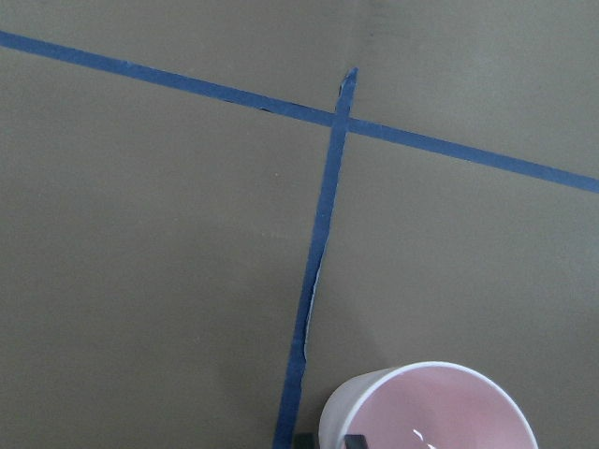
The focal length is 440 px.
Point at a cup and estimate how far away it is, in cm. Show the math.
Pixel: (430, 412)
Opposite edges: (325, 405), (517, 405)
Size in the image = 517 − 325 = 192 px
Actual size ≈ 9.0 cm
Distance from the camera = focal length × actual size / size in the image = 440 × 9.0 / 192 = 20.6 cm
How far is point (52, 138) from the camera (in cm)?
24.7
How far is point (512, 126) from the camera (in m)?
0.292
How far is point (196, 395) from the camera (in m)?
0.224
